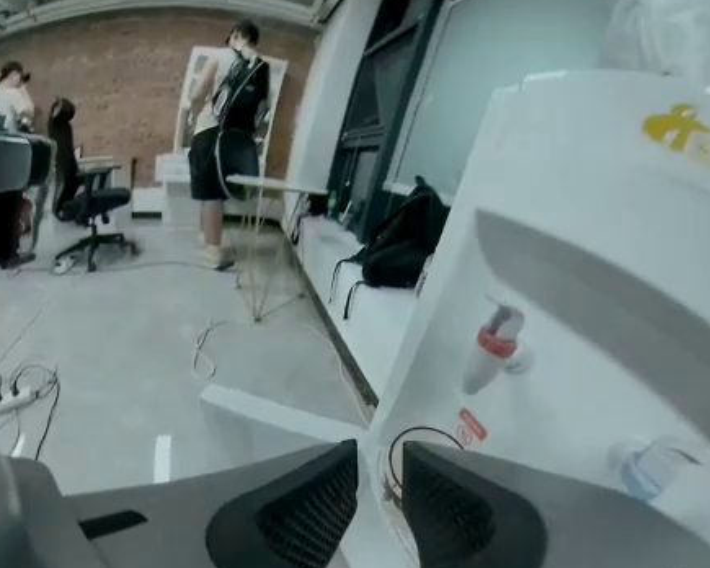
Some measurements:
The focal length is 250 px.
Of the surface at <337, 319> and the surface at <467, 229>, the camera is farther from the surface at <337, 319>.
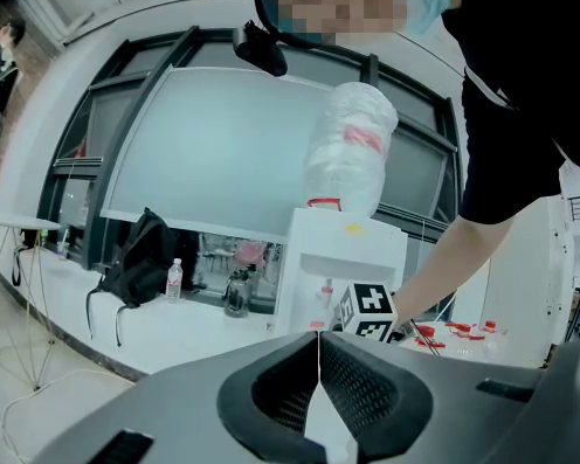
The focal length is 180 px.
Of the surface at <161, 185> and the large upturned bottle @ <349, 149>, the camera is farther from the surface at <161, 185>.
